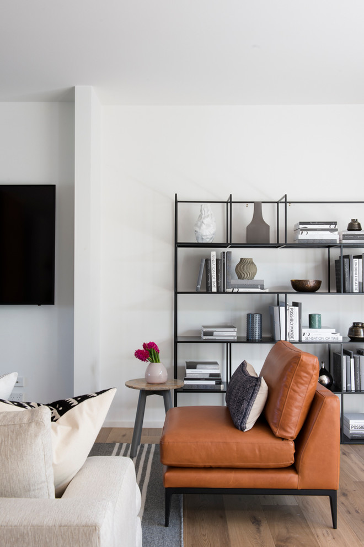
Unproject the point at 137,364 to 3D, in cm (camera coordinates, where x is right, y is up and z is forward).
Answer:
(-40, -81, 385)

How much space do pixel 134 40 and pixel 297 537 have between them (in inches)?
121

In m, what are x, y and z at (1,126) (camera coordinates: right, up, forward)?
(-1.61, 1.31, 3.86)

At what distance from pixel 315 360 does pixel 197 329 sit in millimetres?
1716

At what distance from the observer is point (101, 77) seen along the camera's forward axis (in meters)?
3.40

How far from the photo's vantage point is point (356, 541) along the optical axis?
6.82 feet

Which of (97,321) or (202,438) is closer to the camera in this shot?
(202,438)

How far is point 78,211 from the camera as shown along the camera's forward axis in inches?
140

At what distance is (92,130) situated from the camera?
3.61 metres

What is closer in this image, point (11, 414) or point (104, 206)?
point (11, 414)

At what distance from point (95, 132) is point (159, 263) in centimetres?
125

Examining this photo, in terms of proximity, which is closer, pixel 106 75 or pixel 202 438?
pixel 202 438

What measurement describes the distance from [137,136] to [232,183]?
3.13ft

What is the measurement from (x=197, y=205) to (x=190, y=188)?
0.17 meters

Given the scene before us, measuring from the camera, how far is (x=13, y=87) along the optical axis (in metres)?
3.60

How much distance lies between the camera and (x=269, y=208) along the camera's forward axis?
3.89 metres

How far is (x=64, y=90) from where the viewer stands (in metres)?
3.64

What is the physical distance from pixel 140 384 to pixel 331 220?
2.21 meters

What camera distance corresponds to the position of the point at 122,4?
249 centimetres

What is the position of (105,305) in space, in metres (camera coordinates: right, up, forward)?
(-0.69, -0.29, 3.86)

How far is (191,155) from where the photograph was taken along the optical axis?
3.90 m

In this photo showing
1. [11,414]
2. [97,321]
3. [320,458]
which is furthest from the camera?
[97,321]

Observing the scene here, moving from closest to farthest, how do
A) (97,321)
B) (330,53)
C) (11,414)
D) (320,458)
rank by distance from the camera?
(11,414) < (320,458) < (330,53) < (97,321)
